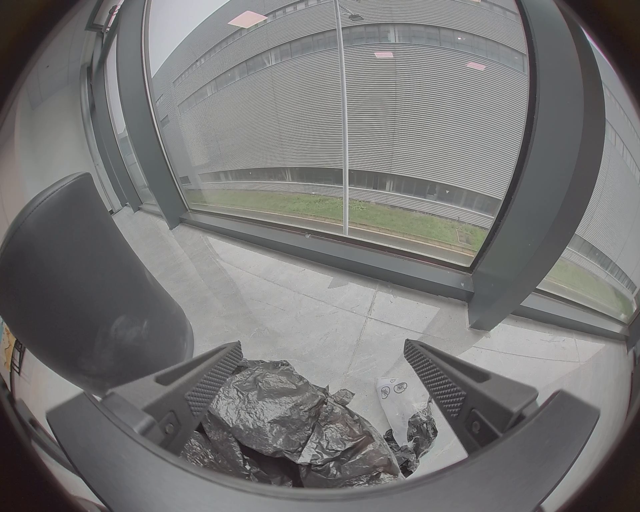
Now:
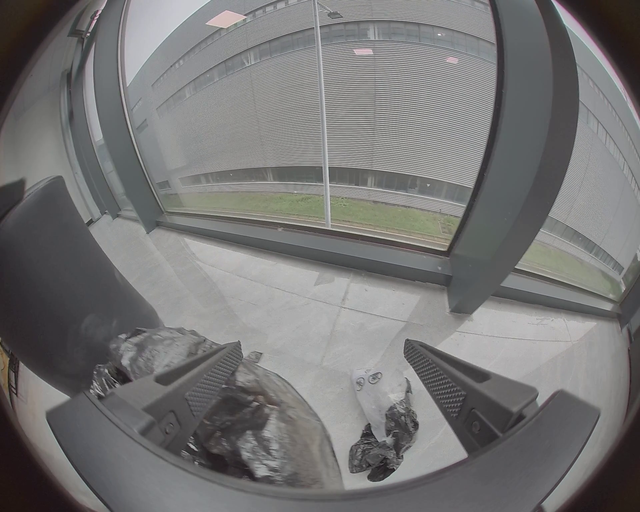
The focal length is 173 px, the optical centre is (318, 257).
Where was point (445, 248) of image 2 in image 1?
[468, 264]
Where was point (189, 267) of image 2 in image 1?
[214, 267]
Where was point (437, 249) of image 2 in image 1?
[461, 264]
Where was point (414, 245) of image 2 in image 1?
[439, 260]
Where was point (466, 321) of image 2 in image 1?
[483, 337]
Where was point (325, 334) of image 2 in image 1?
[351, 343]
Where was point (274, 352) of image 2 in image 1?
[302, 358]
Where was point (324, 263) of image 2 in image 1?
[351, 272]
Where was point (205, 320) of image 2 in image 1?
[232, 322]
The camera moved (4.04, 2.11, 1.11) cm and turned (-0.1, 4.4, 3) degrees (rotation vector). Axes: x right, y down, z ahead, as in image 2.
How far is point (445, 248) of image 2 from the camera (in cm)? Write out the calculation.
In image 1: (468, 264)
Lens distortion: too large to triangulate
Estimated depth ≈ 40.1 cm
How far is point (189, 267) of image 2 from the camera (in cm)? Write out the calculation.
In image 1: (214, 267)
Lens distortion: too large to triangulate
Estimated depth ≈ 51.4 cm
